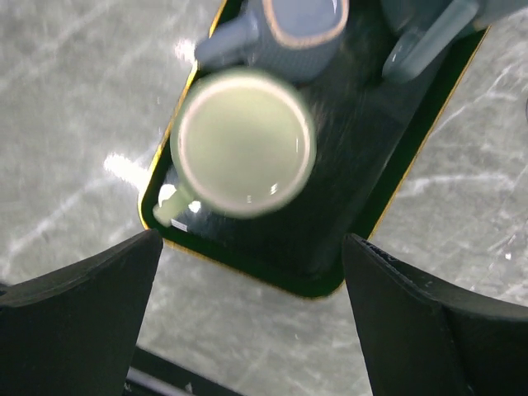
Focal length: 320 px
Prompt: If this photo were rotated 90 degrees counterclockwise, would the black tray near (346,181) end up nearer the bottom or top?
Response: top

Prompt: Would shoving the black tray near (346,181) rightward bring it closer to the middle of the picture?
Response: no

